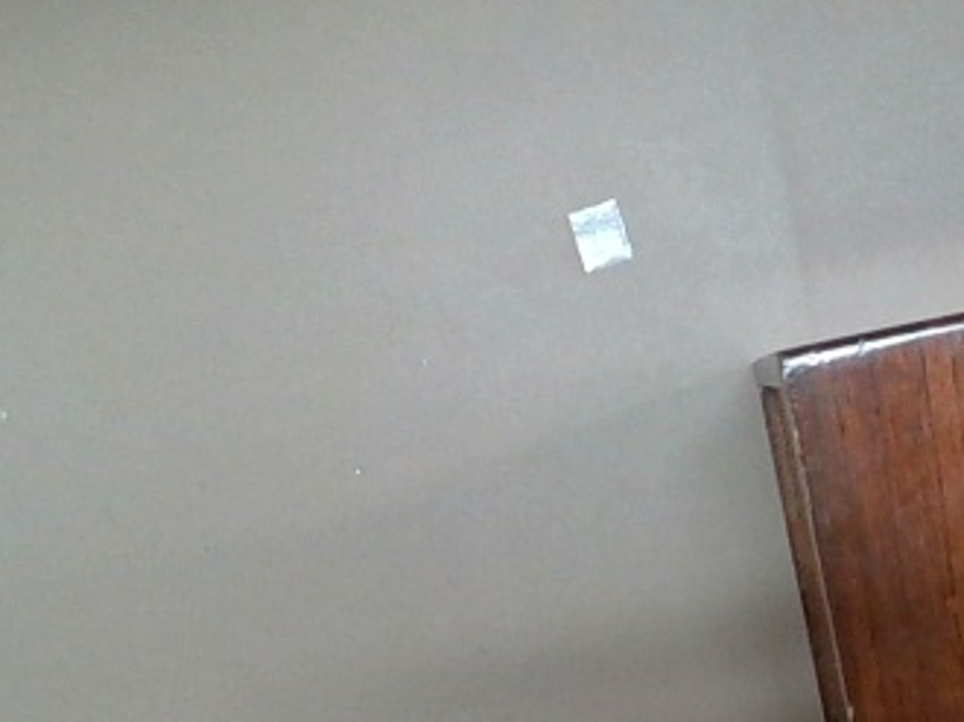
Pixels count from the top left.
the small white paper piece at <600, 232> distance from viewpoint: 54.4 centimeters
